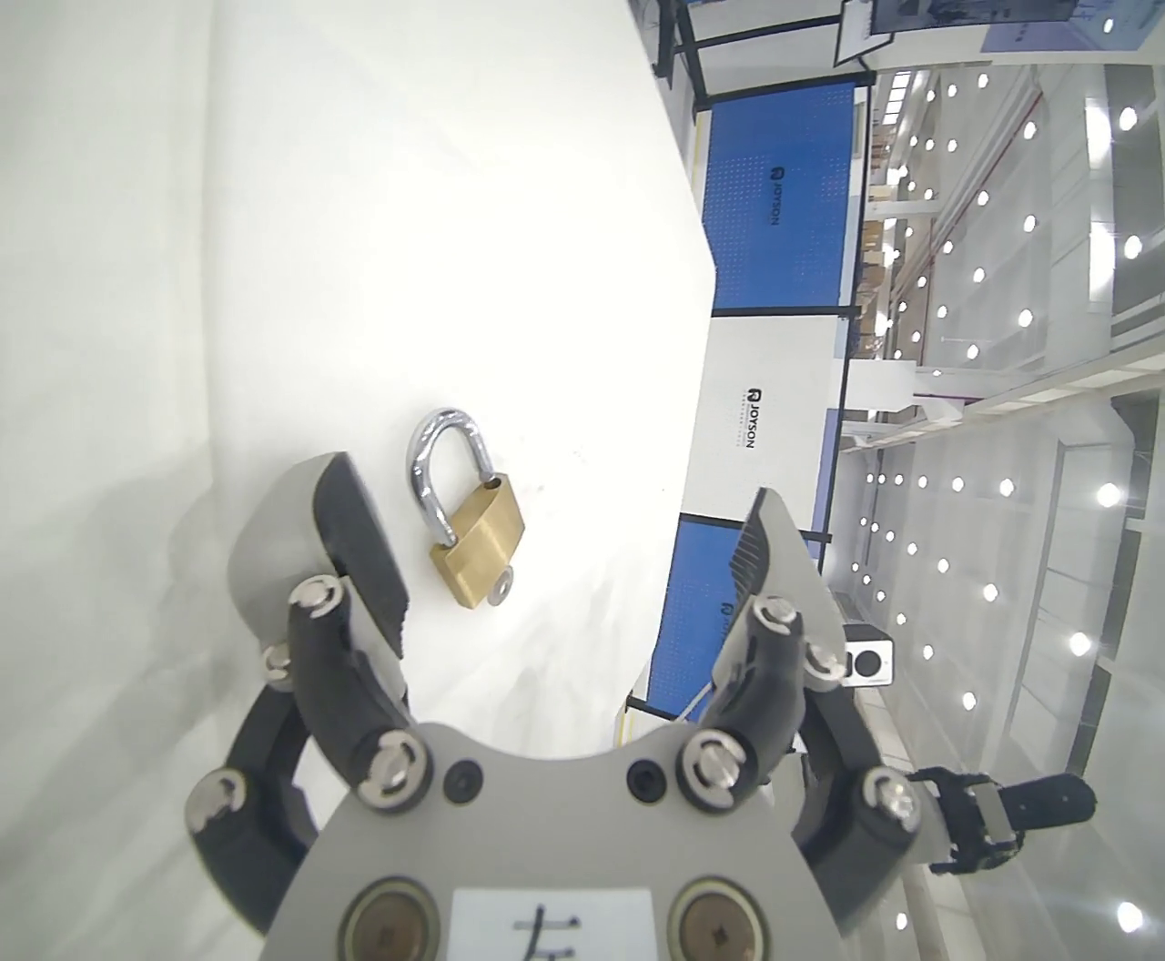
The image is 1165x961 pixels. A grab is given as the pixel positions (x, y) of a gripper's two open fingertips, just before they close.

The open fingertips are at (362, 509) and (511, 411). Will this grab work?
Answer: No

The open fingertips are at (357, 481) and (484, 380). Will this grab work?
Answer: No

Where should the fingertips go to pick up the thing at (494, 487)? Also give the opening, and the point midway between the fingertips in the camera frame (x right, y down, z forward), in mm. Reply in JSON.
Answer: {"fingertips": [[399, 563], [505, 458]], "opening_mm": 66, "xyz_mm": [-40, 9, 165]}

